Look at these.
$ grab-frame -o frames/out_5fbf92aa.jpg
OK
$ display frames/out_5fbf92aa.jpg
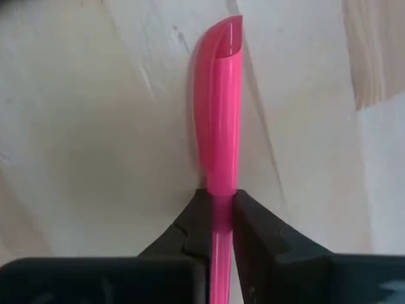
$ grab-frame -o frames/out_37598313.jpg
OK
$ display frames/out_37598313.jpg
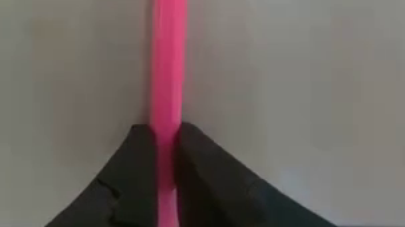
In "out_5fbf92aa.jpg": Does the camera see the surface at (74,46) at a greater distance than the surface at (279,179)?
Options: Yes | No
No
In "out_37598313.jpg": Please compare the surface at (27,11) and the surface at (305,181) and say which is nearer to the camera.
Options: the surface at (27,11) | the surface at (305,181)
the surface at (27,11)
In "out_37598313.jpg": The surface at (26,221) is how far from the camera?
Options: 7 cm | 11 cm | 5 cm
11 cm
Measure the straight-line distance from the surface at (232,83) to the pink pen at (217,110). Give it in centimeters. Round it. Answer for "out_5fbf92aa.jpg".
1 cm
